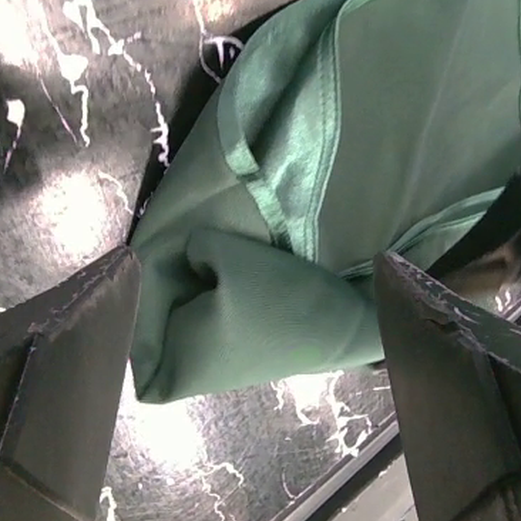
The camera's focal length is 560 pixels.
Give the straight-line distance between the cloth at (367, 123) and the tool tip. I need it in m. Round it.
0.12 m from the fingertips.

